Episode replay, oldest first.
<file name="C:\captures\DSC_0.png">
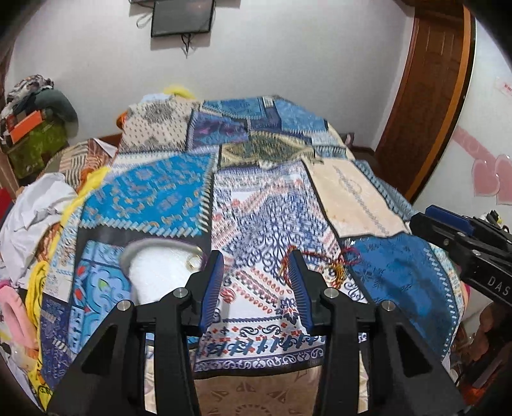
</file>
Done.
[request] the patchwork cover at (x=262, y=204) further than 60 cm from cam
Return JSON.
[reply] {"estimate": false}
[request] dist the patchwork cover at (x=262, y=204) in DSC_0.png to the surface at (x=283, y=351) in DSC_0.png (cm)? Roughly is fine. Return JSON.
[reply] {"estimate_cm": 20}
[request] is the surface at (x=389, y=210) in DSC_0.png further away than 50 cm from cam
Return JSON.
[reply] {"estimate": false}
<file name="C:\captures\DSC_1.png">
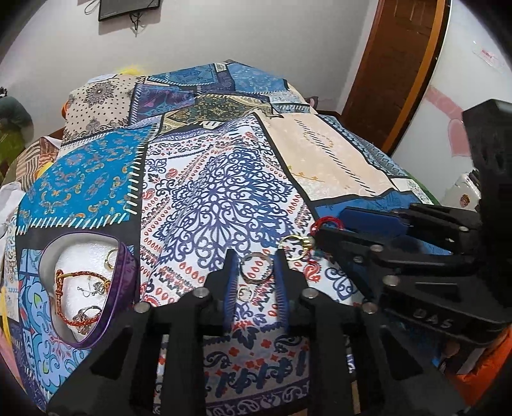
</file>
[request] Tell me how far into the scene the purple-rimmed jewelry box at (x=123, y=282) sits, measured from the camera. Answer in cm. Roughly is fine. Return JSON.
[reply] {"estimate_cm": 11}
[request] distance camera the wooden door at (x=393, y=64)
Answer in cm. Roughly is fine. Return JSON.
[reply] {"estimate_cm": 104}
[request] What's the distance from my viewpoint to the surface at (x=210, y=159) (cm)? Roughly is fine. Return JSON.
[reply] {"estimate_cm": 21}
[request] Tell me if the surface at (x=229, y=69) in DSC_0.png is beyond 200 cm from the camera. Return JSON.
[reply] {"estimate": false}
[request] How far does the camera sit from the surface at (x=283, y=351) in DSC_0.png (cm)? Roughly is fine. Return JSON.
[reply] {"estimate_cm": 12}
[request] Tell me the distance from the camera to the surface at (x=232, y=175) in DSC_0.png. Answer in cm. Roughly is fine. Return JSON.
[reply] {"estimate_cm": 34}
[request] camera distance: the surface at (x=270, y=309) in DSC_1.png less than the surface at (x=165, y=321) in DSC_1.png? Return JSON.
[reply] {"estimate": false}
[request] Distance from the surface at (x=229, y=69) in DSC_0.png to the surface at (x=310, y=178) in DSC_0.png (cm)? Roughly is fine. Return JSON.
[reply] {"estimate_cm": 127}
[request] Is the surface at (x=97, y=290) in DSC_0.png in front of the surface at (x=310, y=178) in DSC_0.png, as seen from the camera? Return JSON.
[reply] {"estimate": true}
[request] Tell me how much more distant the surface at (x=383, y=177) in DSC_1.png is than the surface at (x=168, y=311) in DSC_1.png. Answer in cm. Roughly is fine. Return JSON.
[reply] {"estimate_cm": 17}
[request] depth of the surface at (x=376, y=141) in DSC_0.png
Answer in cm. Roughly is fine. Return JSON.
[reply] {"estimate_cm": 189}
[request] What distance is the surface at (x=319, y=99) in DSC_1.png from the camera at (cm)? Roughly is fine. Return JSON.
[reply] {"estimate_cm": 177}
